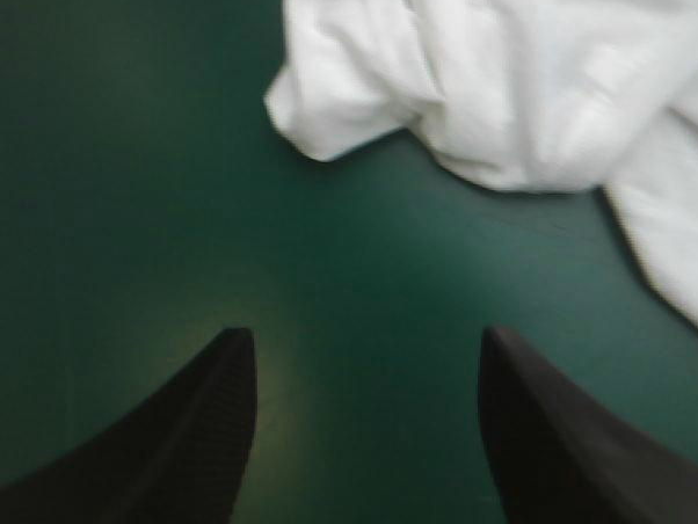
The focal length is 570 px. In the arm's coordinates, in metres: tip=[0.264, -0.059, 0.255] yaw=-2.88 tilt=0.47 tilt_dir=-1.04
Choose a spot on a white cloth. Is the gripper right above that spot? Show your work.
White cloth: pixel (539, 78)
Going straight down, the gripper lands at: (416, 309)
Offset right in the picture ≈ 0.066 m
Offset up in the picture ≈ 0.116 m
Picture right, in the arm's axes = (cos(yaw), sin(yaw)) = (cos(-2.88), sin(-2.88)) = (-0.966, -0.259)
Picture up, in the arm's axes = (-sin(yaw), cos(yaw)) = (0.259, -0.966)
Move = offset right · picture right + offset up · picture up = 0.066 · (-0.966, -0.259) + 0.116 · (0.259, -0.966) = (-0.034, -0.129) m
Target = tip + move = (0.264, -0.059) + (-0.034, -0.129) = (0.230, -0.188) m
Distance to move = √((-0.034)² + (-0.129)²) = 0.133 m
Lined up (within 0.02 m)? 0.133 ≥ 0.02, so no
